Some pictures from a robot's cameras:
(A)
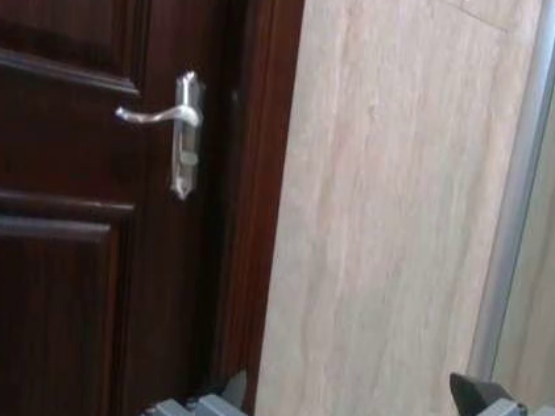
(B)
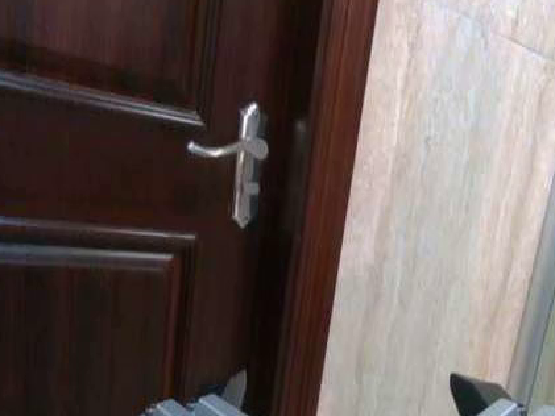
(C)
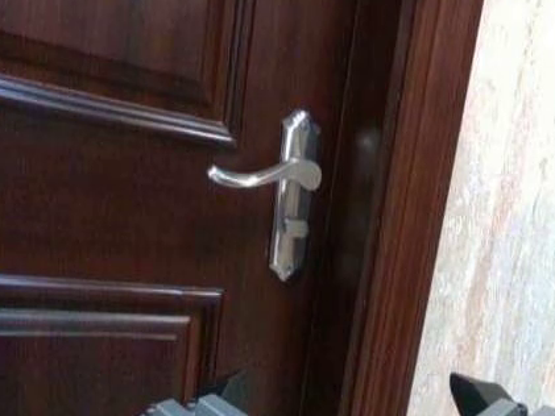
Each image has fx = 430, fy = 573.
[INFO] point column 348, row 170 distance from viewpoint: 0.485 metres
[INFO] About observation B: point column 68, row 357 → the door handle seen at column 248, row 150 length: 0.355 metres
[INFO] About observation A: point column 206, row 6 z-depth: 0.695 metres
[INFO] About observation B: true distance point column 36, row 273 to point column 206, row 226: 0.237 metres
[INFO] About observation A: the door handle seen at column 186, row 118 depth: 0.691 metres
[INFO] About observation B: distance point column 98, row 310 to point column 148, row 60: 0.287 metres
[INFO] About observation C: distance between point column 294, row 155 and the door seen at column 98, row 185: 0.203 metres
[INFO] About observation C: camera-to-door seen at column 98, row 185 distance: 0.455 metres
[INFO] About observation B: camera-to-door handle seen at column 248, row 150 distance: 0.663 metres
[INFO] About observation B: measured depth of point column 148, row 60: 0.639 metres
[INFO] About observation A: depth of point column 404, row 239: 0.764 metres
